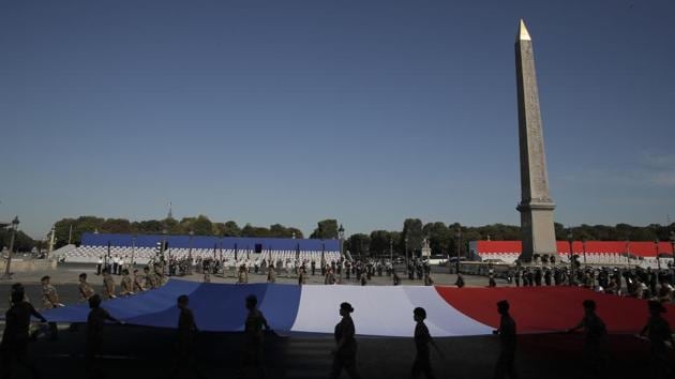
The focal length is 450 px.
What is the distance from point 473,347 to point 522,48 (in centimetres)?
3411

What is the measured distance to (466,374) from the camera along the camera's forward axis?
936 cm

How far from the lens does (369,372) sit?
946 centimetres

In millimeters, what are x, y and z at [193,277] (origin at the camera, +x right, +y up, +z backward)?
(-12468, -7648, -38781)

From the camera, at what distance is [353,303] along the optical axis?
1174cm

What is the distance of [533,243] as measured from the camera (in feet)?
127

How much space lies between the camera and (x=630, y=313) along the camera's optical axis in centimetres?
1146

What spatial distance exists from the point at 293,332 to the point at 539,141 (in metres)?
35.5

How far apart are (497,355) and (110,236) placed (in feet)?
258

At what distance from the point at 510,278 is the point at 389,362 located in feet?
87.3

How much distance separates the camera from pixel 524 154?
130 ft

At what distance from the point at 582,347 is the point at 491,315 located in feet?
8.73

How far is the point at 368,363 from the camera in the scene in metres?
10.4

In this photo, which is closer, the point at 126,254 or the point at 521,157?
the point at 521,157

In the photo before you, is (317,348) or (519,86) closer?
(317,348)

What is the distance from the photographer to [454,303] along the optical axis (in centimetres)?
1265

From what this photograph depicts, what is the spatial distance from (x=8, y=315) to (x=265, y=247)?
69.5m

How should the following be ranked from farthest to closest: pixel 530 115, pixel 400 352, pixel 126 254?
pixel 126 254, pixel 530 115, pixel 400 352

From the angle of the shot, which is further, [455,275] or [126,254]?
[126,254]

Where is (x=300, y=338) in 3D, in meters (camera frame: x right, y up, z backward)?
(-1.15, -4.66, -13.98)

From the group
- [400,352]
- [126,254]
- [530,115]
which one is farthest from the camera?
[126,254]

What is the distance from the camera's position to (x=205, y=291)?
1294 centimetres

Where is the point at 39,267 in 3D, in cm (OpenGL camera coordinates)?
(-2815, -733, -4228)
